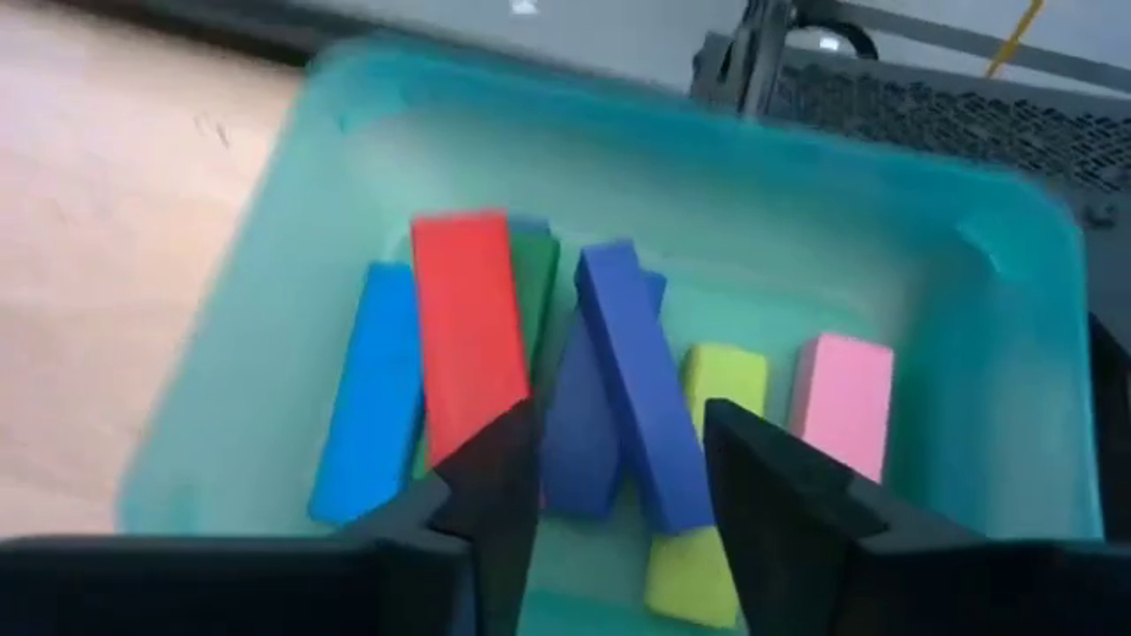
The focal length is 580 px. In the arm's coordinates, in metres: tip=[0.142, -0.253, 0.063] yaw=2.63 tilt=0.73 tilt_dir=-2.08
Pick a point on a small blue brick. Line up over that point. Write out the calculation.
Small blue brick: pixel (578, 433)
Going straight down, the gripper lands at: (608, 454)
Offset right in the picture ~ -0.007 m
Offset up in the picture ~ 0.005 m
Picture right, in the arm's axes = (cos(yaw), sin(yaw)) = (cos(2.63), sin(2.63)) = (-0.872, 0.490)
Picture up, in the arm's axes = (-sin(yaw), cos(yaw)) = (-0.490, -0.872)
Move = offset right * picture right + offset up * picture up = -0.007 * (-0.872, 0.490) + 0.005 * (-0.490, -0.872) = (0.004, -0.008) m
Target = tip + move = (0.142, -0.253) + (0.004, -0.008) = (0.146, -0.261) m
Length of the move = sqrt(0.004**2 + (-0.008)**2) = 0.009 m
Lined up already (within 0.02 m)? 0.009 < 0.02, so yes
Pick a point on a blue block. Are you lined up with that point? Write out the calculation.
Blue block: pixel (661, 447)
Going straight down, the gripper lands at: (608, 454)
Offset right in the picture ~ 0.013 m
Offset up in the picture ~ 0.000 m
Picture right, in the arm's axes = (cos(yaw), sin(yaw)) = (cos(2.63), sin(2.63)) = (-0.872, 0.490)
Picture up, in the arm's axes = (-sin(yaw), cos(yaw)) = (-0.490, -0.872)
Move = offset right * picture right + offset up * picture up = 0.013 * (-0.872, 0.490) + 0.000 * (-0.490, -0.872) = (-0.011, 0.006) m
Target = tip + move = (0.142, -0.253) + (-0.011, 0.006) = (0.131, -0.247) m
Length of the move = sqrt((-0.011)**2 + 0.006**2) = 0.013 m
Lined up (within 0.02 m)? 0.013 < 0.02, so yes
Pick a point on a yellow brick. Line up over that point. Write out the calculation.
Yellow brick: pixel (690, 585)
Going straight down, the gripper lands at: (608, 454)
Offset right in the picture ~ 0.020 m
Offset up in the picture ~ -0.032 m
Picture right, in the arm's axes = (cos(yaw), sin(yaw)) = (cos(2.63), sin(2.63)) = (-0.872, 0.490)
Picture up, in the arm's axes = (-sin(yaw), cos(yaw)) = (-0.490, -0.872)
Move = offset right * picture right + offset up * picture up = 0.020 * (-0.872, 0.490) + (-0.032) * (-0.490, -0.872) = (-0.002, 0.038) m
Target = tip + move = (0.142, -0.253) + (-0.002, 0.038) = (0.140, -0.215) m
Length of the move = sqrt((-0.002)**2 + 0.038**2) = 0.038 m
Lined up already (within 0.02 m)? 0.038 >= 0.02, so no
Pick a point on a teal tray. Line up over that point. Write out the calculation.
Teal tray: pixel (810, 232)
Going straight down, the gripper lands at: (608, 454)
Offset right in the picture ~ 0.065 m
Offset up in the picture ~ 0.070 m
Picture right, in the arm's axes = (cos(yaw), sin(yaw)) = (cos(2.63), sin(2.63)) = (-0.872, 0.490)
Picture up, in the arm's axes = (-sin(yaw), cos(yaw)) = (-0.490, -0.872)
Move = offset right * picture right + offset up * picture up = 0.065 * (-0.872, 0.490) + 0.070 * (-0.490, -0.872) = (-0.091, -0.029) m
Target = tip + move = (0.142, -0.253) + (-0.091, -0.029) = (0.051, -0.282) m
Length of the move = sqrt((-0.091)**2 + (-0.029)**2) = 0.096 m
Lined up already (within 0.02 m)? 0.096 >= 0.02, so no
